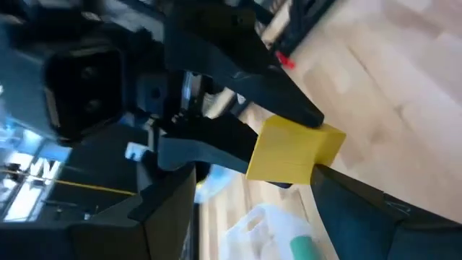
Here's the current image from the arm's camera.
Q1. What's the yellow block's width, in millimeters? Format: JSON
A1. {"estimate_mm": 37}

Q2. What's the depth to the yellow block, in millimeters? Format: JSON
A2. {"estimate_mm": 103}

